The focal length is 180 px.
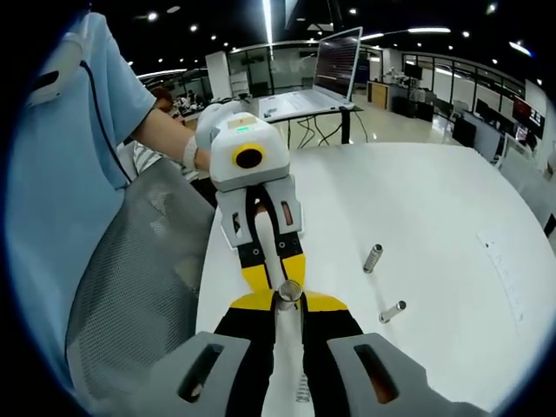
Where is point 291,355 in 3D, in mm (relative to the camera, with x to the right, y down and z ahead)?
(7, 176, 177)

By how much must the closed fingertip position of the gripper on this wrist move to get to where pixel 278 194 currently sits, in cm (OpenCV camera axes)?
(-1.1, -7.9, 4.6)

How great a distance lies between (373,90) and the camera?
12.007 feet

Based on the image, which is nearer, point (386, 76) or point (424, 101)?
point (424, 101)

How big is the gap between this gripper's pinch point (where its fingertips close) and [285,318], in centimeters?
11.9

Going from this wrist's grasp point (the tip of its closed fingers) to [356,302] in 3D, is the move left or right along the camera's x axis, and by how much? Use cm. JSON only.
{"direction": "right", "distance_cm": 9.3}

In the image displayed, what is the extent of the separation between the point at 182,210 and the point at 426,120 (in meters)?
5.192

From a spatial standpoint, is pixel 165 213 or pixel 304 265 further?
pixel 165 213

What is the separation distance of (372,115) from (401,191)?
378.1cm

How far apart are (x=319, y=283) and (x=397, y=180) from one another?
335mm

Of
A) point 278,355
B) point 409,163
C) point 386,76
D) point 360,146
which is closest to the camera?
point 278,355

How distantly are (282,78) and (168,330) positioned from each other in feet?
19.784

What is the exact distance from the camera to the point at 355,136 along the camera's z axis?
2380 mm

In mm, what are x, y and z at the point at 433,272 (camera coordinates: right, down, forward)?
(243, 99, 220)

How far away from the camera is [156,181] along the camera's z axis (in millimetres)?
276

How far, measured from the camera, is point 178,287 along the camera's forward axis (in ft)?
0.830

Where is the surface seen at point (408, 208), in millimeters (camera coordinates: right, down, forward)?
(261, -10, 329)

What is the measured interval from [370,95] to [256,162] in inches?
211.32

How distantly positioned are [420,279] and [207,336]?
11.75 inches

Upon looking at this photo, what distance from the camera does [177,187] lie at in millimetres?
318

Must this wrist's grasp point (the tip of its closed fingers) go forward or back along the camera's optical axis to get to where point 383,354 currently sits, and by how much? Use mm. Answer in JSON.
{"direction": "back", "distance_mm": 83}

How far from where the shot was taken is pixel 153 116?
0.233 metres

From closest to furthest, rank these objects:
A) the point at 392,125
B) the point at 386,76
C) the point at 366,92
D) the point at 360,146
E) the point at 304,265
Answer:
the point at 304,265 → the point at 360,146 → the point at 392,125 → the point at 386,76 → the point at 366,92

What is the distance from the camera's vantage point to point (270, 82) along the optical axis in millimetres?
4591

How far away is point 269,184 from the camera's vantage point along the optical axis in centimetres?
17.4

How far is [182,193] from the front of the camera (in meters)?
0.325

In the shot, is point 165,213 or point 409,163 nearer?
point 165,213
